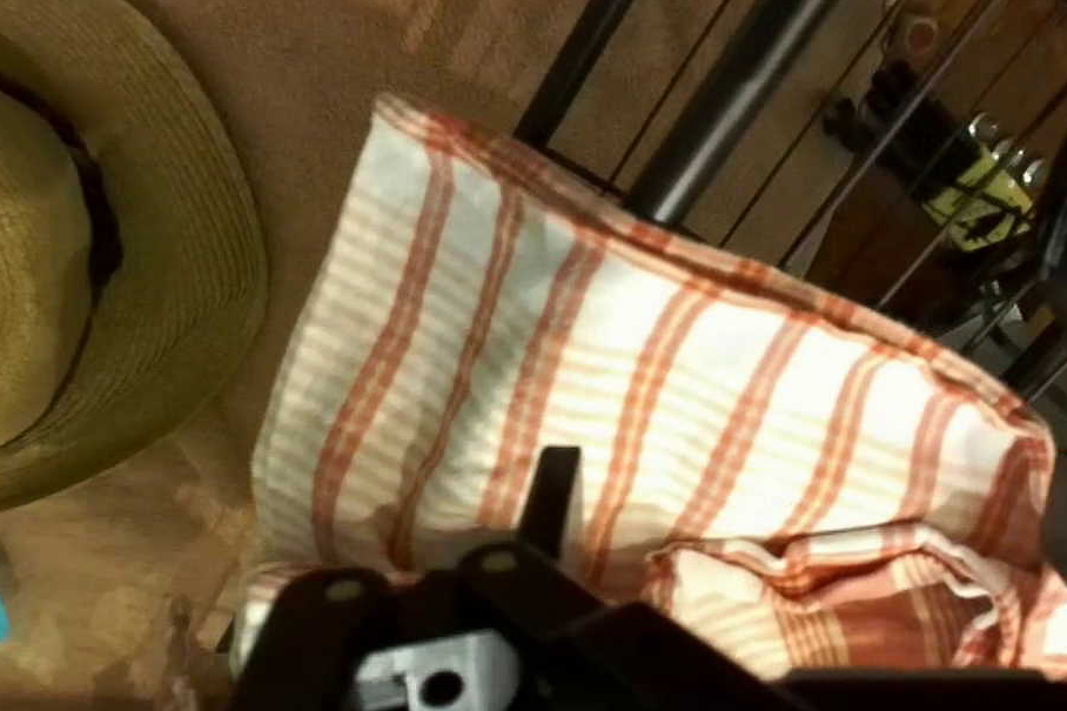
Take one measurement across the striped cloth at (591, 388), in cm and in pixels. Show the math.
True size ≈ 20.1 cm
Opposite edges: (279, 372), (1028, 411)
Apparent size = √((1028 - 279)² + (411 - 372)²) = 750 px
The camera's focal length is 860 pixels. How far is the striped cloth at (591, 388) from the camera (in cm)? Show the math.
Distance from the camera = focal length · true size / apparent size = 860 · 20.1 / 750 = 23.0 cm
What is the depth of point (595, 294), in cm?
19.6
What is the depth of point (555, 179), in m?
0.20
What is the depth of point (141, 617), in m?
0.63
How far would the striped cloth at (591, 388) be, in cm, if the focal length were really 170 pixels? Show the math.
Distance from the camera = focal length · true size / apparent size = 170 · 20.1 / 750 = 4.6 cm
